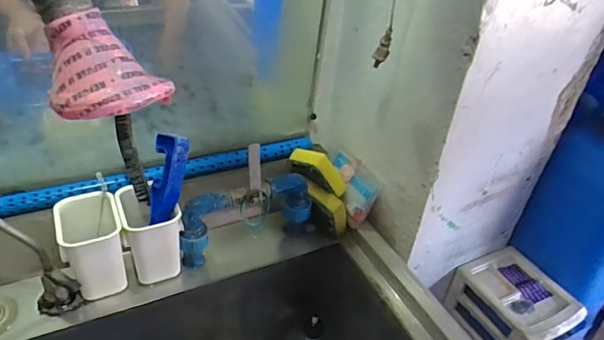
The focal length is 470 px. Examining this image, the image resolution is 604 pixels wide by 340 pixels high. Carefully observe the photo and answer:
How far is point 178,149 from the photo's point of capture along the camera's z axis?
579 mm

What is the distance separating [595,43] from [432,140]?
10.14 inches

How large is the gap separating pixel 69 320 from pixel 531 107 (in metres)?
0.676

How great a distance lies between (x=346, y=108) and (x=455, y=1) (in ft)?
0.959

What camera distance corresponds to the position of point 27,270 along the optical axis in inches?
26.06

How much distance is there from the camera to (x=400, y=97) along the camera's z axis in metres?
0.643

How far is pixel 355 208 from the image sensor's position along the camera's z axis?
74.0 centimetres

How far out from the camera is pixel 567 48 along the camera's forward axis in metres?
0.595

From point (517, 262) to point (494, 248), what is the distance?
0.046 meters

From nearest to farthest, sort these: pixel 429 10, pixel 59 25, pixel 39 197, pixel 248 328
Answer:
pixel 59 25 < pixel 429 10 < pixel 39 197 < pixel 248 328

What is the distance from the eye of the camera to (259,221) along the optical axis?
26.83 inches

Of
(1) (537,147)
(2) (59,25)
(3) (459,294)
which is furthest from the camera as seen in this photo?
(3) (459,294)

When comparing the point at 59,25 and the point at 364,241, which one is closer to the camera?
the point at 59,25

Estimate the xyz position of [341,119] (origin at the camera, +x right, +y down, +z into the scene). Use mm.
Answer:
(67, -87, 802)

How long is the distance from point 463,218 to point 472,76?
0.276 meters

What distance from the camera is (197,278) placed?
2.272 feet

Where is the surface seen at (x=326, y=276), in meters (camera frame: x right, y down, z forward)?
(0.041, 0.182, 0.796)

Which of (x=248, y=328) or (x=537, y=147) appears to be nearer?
(x=537, y=147)

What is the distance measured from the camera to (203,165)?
72.7cm

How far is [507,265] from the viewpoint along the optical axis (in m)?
0.846

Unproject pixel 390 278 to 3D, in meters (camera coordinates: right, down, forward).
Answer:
(0.130, 0.159, 0.681)

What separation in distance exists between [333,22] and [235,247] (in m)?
0.380

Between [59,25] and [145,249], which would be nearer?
[59,25]
